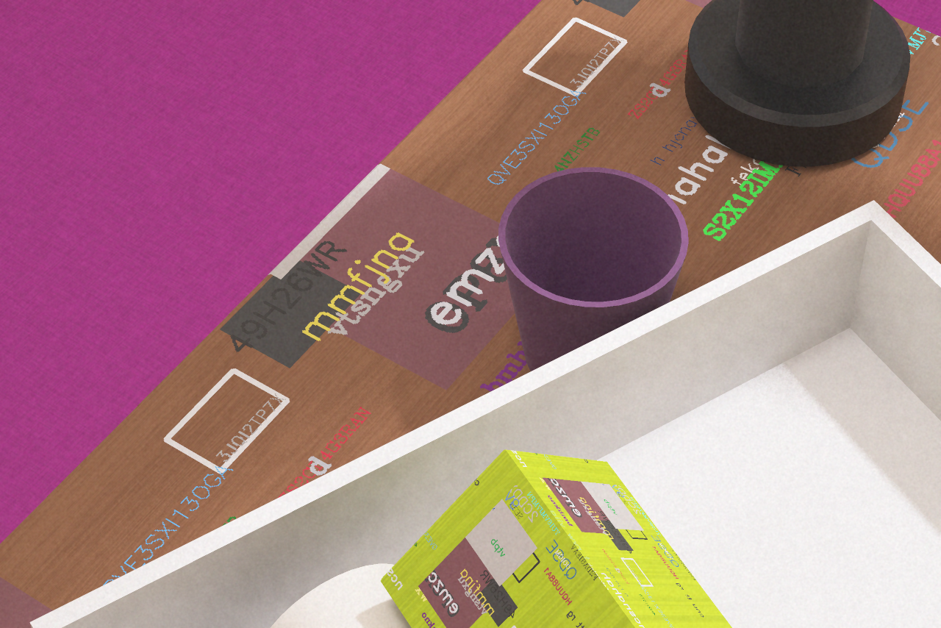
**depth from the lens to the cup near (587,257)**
38.8 inches

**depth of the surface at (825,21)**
40.0 inches

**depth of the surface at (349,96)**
87.6 inches

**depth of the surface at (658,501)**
36.6 inches

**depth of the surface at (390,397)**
38.2 inches

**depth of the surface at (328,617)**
31.8 inches

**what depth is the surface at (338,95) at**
87.6 inches

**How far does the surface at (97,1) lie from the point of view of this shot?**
91.4 inches

